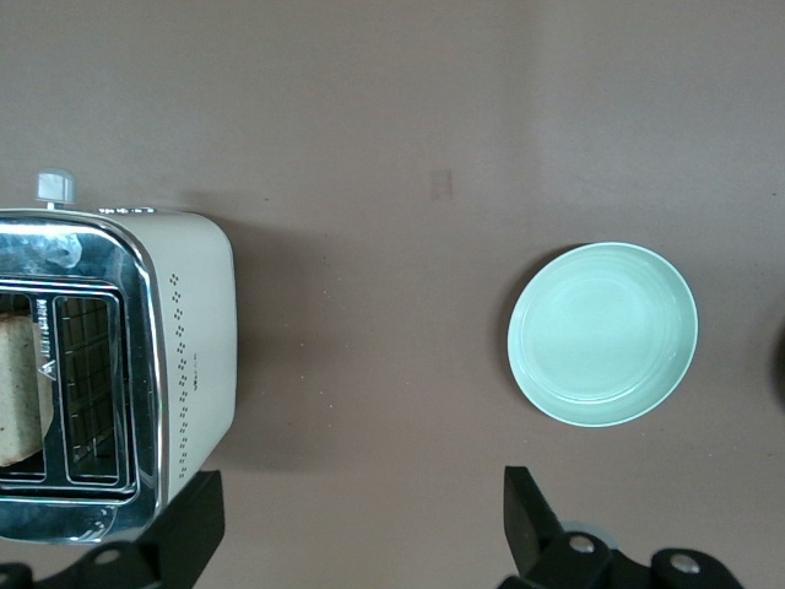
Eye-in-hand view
[request] Is the mint-green plate @ [604, 334] inside the sphere of radius 30 centimeters centered on the gripper fingertips?
[reply] no
[request] Moving the mint-green plate @ [604, 334] so it sits at the tan bread slice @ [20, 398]: farther from the camera, or closer to the camera?
[reply] closer
[request] State which way the toaster must move sideways for it to be horizontally centred in the photo.
[reply] right
[request] is the tan bread slice left or right of the mint-green plate @ [604, 334] in this picture?
[reply] left
[request] Is the mint-green plate @ [604, 334] supposed to come closer to the camera or go farther from the camera to get to the toaster?
[reply] closer
[request] Toward the tan bread slice in the image: is the toaster moved up or down?
[reply] down
